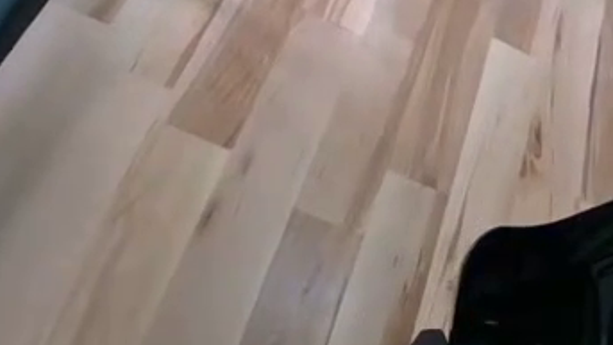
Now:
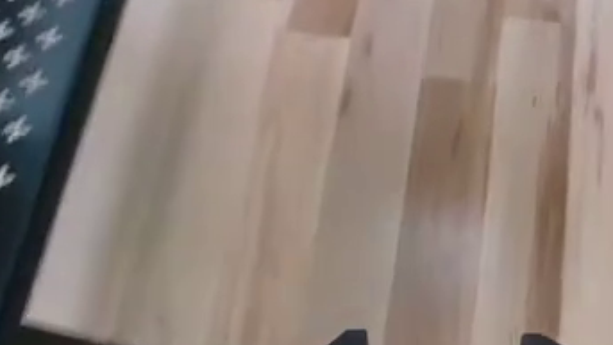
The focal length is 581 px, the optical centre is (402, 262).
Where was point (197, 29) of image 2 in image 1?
[65, 93]
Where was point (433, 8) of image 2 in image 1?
[322, 142]
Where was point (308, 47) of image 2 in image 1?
[184, 146]
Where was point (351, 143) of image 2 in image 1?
[203, 261]
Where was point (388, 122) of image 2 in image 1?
[248, 247]
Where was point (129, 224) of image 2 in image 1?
out of view
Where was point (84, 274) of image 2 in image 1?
out of view
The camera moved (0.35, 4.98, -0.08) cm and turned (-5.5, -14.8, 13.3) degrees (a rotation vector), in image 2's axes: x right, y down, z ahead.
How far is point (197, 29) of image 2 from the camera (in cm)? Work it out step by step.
In image 1: (65, 93)
Lens distortion: small
With the camera's turn undone = (65, 93) rotated by (5.5, 14.8, -13.3) degrees = (204, 113)
Disparity in y = 113 − 29 = 84 px
Pixels from centre = 113 − 262 = -149 px
Depth = (focal length × move down − pixels from centre × move ahead) / disparity = (581 × 4.98 − (-149) × (-0.08)) / 84 = (2893.38 − 11.92) / 84 = 2881.46 / 84 = 34.3 cm
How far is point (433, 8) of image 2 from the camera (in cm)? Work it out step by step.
In image 1: (322, 142)
Lens distortion: small
With the camera's turn undone = (322, 142) rotated by (5.5, 14.8, -13.3) degrees = (439, 89)
Disparity in y = 89 − 8 = 81 px
Pixels from centre = 89 − 262 = -173 px
Depth = (focal length × move down − pixels from centre × move ahead) / disparity = (581 × 4.98 − (-173) × (-0.08)) / 81 = (2893.38 − 13.84) / 81 = 2879.54 / 81 = 35.5 cm
